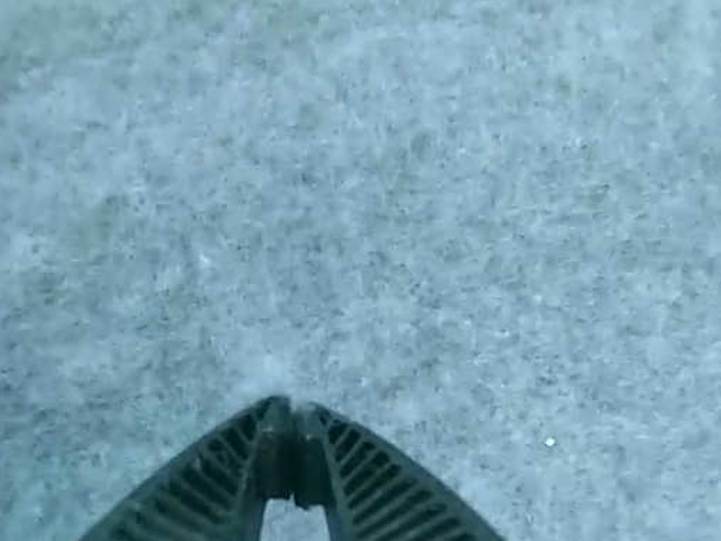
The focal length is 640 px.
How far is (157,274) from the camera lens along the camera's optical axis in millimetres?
147

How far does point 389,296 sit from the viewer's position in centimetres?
15.0

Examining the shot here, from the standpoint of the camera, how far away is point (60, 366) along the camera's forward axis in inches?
5.53

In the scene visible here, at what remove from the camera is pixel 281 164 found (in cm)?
15.6

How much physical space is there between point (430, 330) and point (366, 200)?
3.5 centimetres

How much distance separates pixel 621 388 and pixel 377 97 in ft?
0.297

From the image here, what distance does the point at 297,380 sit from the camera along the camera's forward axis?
14.3cm

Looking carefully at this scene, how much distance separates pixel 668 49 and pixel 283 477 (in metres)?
0.147

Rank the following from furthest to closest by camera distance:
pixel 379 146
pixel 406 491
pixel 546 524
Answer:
1. pixel 379 146
2. pixel 546 524
3. pixel 406 491

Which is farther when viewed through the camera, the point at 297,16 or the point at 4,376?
the point at 297,16

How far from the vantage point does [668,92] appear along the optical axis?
0.557ft

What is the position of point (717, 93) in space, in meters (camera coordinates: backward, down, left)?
(-0.170, -0.046, -0.092)

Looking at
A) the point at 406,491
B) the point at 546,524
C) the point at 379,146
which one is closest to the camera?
the point at 406,491

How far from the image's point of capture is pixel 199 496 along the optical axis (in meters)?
0.095

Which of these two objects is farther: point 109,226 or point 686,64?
point 686,64

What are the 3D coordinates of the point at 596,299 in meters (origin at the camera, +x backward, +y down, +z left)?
(-0.153, 0.007, -0.055)

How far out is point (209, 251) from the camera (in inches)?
5.88

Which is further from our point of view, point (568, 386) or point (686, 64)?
point (686, 64)

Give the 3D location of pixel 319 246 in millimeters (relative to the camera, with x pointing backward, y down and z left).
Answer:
(-152, -6, 10)

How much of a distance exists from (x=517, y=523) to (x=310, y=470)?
0.171ft

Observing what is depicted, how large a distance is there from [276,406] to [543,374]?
63 millimetres

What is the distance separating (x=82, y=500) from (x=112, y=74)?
100mm

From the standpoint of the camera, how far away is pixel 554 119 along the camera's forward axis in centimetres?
16.5
